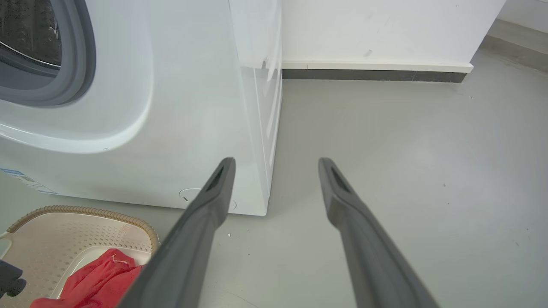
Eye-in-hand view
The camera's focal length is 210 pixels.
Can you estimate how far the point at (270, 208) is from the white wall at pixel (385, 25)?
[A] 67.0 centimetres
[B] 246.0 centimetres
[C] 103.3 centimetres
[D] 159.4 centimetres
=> A
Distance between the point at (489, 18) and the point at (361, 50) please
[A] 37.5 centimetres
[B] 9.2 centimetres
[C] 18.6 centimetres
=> A
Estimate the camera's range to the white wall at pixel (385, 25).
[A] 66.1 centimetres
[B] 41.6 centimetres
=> A
